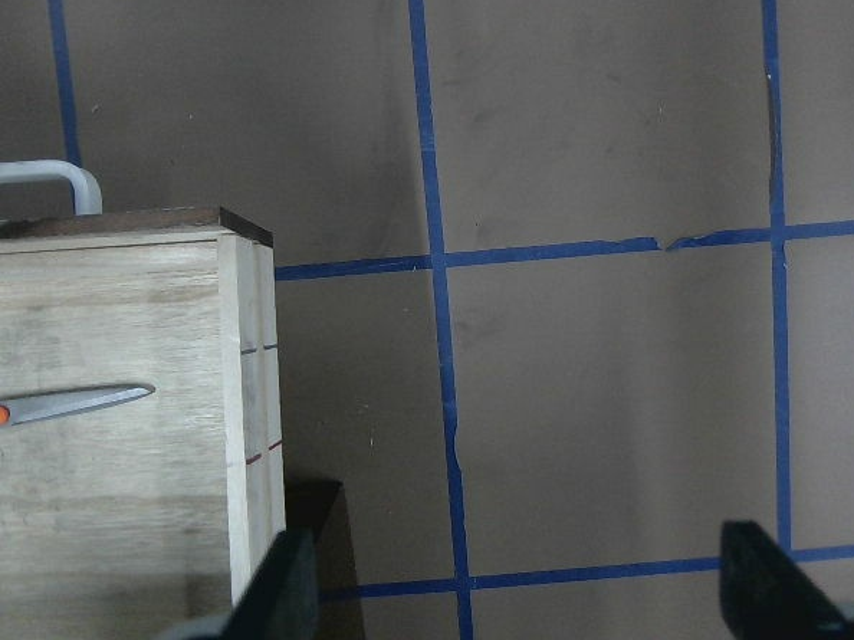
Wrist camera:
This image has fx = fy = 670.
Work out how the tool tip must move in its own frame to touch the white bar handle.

The move is 23.2cm left, 10.2cm up and 17.9cm forward.

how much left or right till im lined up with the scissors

Just about 23.1cm left.

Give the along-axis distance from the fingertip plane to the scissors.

19.5cm more.

